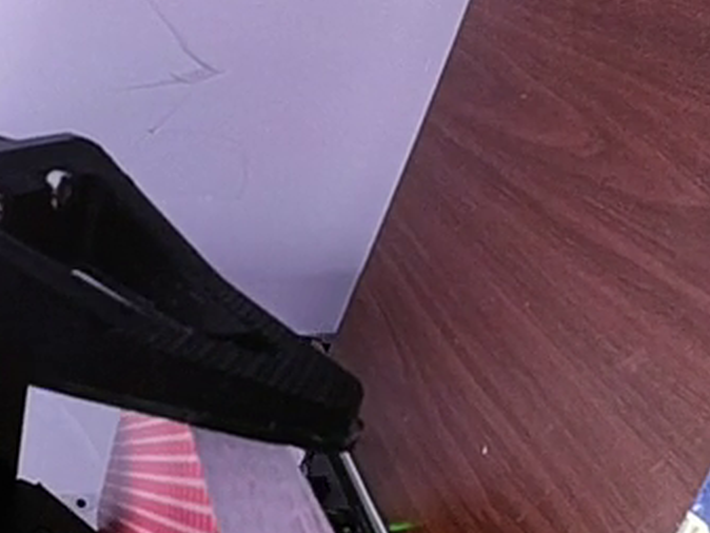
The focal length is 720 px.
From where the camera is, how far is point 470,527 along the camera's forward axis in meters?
0.374

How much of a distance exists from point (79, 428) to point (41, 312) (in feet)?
1.891

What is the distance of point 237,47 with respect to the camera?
495mm

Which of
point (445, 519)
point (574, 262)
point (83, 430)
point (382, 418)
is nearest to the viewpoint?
point (574, 262)

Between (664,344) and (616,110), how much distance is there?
0.120 meters

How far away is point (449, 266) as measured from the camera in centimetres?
44.7

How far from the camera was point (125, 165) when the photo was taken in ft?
1.683

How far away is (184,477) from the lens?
0.092m

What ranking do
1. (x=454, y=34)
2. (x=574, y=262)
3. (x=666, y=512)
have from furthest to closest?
(x=454, y=34)
(x=574, y=262)
(x=666, y=512)

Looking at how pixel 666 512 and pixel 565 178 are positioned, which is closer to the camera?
pixel 666 512

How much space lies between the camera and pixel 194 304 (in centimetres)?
11.8

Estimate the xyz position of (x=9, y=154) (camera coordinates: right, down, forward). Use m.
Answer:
(-0.057, -0.019, 0.108)

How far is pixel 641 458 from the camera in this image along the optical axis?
0.938ft

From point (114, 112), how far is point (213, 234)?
0.419 feet

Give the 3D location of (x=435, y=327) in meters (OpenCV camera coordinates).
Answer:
(0.050, 0.038, 0.448)

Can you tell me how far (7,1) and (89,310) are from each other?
438 mm

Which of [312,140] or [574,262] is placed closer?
[574,262]

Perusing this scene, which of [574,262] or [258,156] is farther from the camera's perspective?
[258,156]

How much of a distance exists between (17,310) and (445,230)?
386mm

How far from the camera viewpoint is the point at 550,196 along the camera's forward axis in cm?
37.2

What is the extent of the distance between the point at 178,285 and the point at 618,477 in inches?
9.69

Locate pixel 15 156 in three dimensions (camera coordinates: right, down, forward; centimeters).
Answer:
(-5.6, -1.9, 10.9)

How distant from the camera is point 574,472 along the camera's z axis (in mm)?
318
